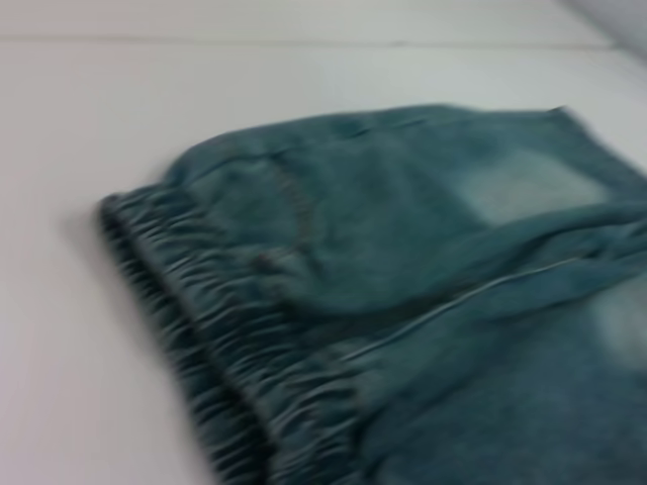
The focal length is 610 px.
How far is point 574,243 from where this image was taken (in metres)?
0.418

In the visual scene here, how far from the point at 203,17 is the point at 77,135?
0.680 feet

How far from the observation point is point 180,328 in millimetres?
281

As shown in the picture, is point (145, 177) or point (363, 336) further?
point (145, 177)

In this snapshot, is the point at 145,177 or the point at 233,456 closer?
the point at 233,456

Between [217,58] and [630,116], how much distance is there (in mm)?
496

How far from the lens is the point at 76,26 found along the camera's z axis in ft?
1.437

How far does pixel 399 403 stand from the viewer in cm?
28.5

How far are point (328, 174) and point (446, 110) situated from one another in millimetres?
187

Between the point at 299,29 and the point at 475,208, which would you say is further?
the point at 299,29

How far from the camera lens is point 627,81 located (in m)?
0.806

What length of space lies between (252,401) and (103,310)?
8.3 cm

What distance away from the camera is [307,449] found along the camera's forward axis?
251 mm

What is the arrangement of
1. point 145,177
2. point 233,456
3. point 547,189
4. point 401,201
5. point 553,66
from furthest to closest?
point 553,66
point 547,189
point 401,201
point 145,177
point 233,456

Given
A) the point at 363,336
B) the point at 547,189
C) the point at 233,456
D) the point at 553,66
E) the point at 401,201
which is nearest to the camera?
the point at 233,456

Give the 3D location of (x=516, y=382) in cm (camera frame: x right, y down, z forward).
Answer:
(10.4, 7.1, 32.4)

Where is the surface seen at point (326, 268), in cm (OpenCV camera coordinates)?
(0.5, 1.1, 32.3)

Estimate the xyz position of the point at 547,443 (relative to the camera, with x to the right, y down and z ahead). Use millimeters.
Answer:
(114, 97, 307)

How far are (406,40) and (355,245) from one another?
362 millimetres

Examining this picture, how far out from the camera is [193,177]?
0.349 m

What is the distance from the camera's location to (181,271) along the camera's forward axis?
0.949 feet

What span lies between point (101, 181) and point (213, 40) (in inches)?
8.00

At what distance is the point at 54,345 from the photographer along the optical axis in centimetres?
26.5
